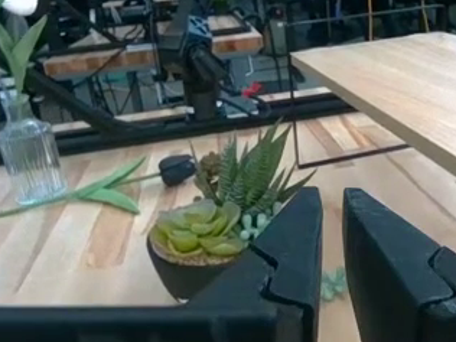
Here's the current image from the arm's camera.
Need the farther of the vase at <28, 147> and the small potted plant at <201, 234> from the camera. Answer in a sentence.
Looking at the vase at <28, 147> and the small potted plant at <201, 234>, the one further back is the vase.
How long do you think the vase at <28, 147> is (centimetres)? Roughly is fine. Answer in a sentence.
The longest side of the vase at <28, 147> is approximately 14 cm.
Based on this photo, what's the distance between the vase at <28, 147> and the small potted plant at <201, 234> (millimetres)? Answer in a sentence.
The vase at <28, 147> and the small potted plant at <201, 234> are 345 mm apart.
